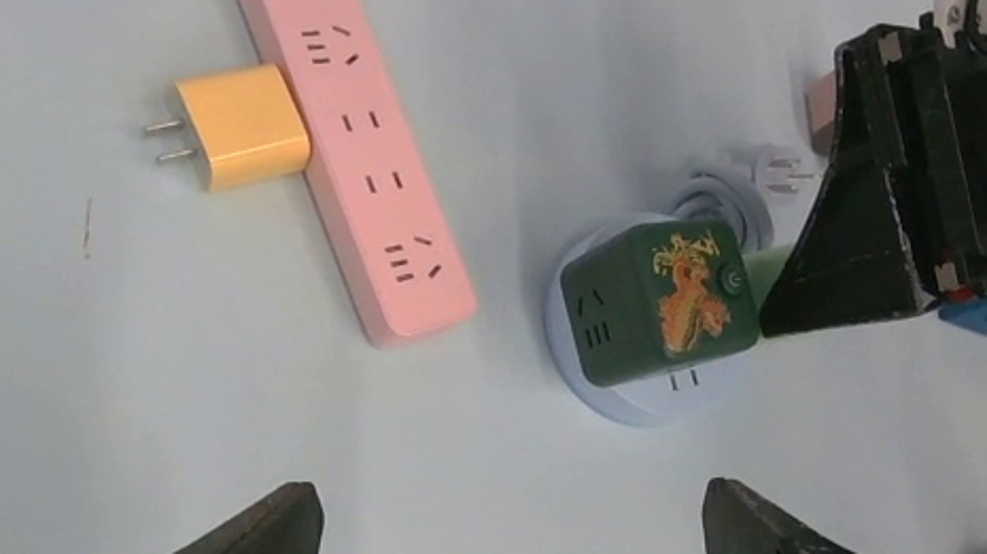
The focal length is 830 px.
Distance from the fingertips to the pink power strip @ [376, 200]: 22.4 cm.
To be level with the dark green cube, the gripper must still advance 14.8 cm.
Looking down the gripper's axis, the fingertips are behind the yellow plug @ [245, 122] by 21.1 cm.
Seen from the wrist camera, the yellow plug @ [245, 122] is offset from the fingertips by 10.5 cm to the left.
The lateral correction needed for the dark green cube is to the right.
